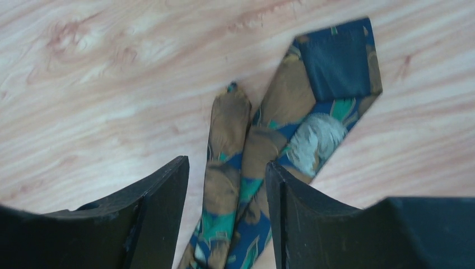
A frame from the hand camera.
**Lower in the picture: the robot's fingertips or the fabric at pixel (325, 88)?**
The robot's fingertips

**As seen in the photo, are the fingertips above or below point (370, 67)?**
Below

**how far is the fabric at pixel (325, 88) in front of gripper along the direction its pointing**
Approximately 68 millimeters

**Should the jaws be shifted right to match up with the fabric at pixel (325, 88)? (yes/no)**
Yes

